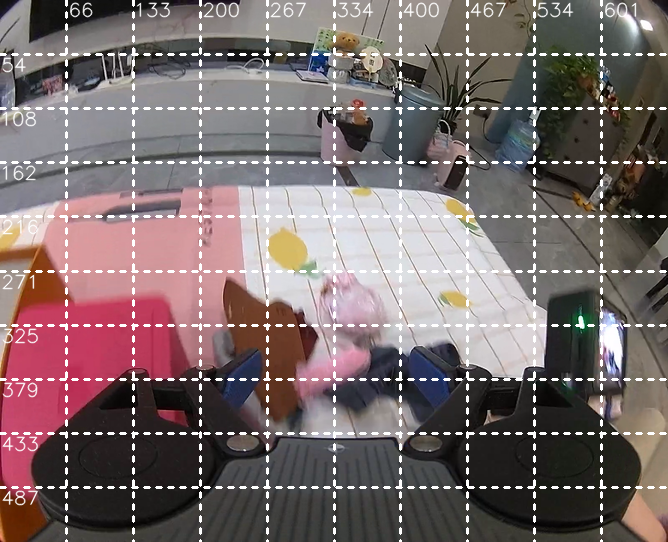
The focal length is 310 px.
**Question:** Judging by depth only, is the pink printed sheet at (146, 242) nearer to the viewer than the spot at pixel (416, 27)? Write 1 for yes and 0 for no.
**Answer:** 1

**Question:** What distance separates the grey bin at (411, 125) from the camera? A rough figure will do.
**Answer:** 138 centimetres

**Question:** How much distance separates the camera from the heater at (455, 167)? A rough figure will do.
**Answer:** 131 centimetres

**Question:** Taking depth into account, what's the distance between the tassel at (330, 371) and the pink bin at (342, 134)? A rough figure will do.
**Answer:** 115 centimetres

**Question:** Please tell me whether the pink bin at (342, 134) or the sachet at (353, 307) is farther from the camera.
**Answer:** the pink bin

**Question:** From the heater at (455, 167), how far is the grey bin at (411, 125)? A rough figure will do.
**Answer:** 31 centimetres

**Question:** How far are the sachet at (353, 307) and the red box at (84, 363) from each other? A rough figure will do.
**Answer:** 23 centimetres

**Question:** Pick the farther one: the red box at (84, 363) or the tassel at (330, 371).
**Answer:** the tassel

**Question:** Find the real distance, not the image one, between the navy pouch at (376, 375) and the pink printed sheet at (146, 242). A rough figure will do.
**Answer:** 29 centimetres

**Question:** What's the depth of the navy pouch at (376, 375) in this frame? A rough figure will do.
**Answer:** 26 centimetres

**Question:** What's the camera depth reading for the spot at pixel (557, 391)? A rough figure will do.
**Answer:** 7 centimetres

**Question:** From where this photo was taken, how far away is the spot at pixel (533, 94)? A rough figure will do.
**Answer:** 178 centimetres

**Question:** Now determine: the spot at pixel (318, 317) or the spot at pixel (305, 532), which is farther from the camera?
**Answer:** the spot at pixel (318, 317)

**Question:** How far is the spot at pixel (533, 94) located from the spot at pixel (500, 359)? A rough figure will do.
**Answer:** 254 centimetres

